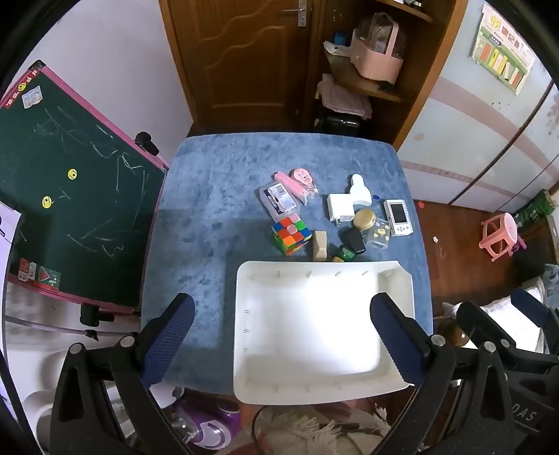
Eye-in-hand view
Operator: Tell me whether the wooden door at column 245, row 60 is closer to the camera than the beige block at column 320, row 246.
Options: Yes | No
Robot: No
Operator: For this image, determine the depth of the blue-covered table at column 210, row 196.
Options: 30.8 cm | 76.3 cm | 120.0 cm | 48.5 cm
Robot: 48.5 cm
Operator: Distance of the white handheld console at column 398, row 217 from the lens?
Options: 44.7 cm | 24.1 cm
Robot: 44.7 cm
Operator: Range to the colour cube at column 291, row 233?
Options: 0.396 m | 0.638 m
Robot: 0.396 m
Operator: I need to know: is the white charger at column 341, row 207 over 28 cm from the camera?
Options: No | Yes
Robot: Yes
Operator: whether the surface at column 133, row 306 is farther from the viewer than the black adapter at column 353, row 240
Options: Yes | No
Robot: Yes
